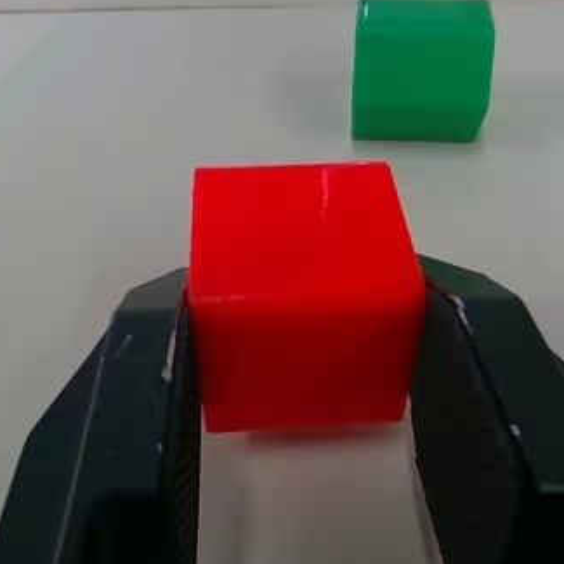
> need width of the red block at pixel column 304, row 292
approx. 1 inch
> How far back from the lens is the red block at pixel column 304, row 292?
approx. 3 inches
